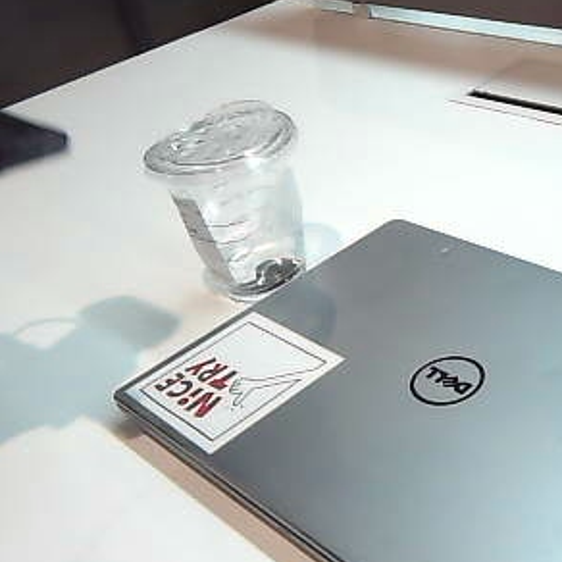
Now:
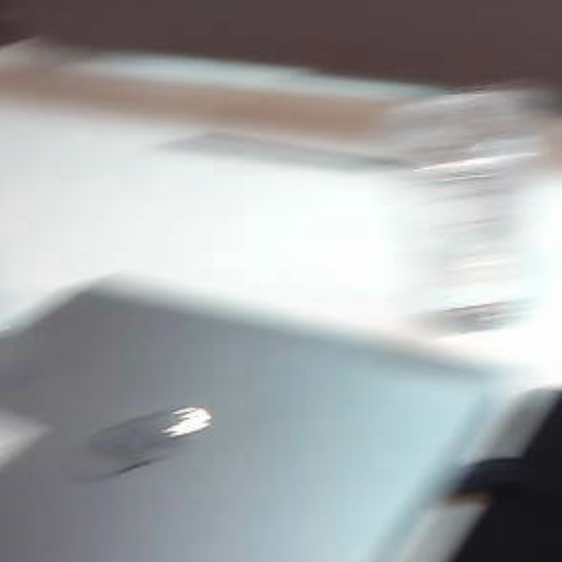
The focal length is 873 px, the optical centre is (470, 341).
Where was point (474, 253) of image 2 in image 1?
out of view
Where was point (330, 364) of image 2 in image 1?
out of view
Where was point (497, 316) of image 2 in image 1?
out of view
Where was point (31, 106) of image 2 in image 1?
[328, 52]
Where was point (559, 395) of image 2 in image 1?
out of view
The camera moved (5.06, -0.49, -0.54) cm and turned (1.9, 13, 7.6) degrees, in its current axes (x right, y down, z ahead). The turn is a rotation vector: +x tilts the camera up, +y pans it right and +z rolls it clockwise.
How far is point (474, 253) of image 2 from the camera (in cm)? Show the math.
Match in image 1: out of view, so can't triangulate
Estimated depth ≈ 48.4 cm
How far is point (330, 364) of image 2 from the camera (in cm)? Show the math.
Match in image 1: out of view, so can't triangulate
Estimated depth ≈ 48.5 cm
